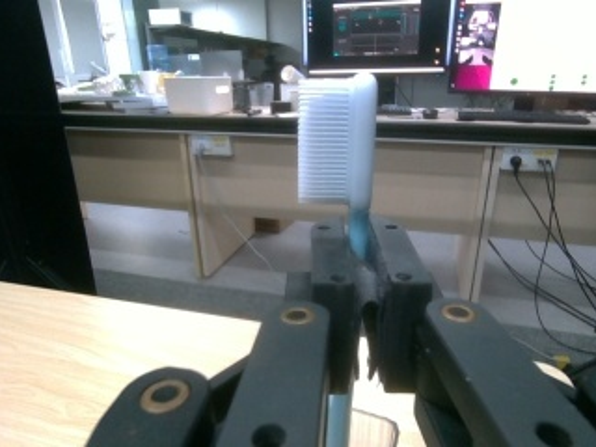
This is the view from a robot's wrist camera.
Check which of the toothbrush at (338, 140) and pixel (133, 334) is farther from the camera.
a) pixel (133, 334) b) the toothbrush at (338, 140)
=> a
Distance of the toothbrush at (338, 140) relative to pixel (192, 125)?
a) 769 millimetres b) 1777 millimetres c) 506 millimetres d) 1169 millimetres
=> d
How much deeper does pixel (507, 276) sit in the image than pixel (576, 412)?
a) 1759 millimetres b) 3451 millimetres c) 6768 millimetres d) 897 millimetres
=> a
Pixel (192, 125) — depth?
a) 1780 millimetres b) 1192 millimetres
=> b
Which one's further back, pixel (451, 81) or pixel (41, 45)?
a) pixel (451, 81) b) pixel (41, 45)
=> a
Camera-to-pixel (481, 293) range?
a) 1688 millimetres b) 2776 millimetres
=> a
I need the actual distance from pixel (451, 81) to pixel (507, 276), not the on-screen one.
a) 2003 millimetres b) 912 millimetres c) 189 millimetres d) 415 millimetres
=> b
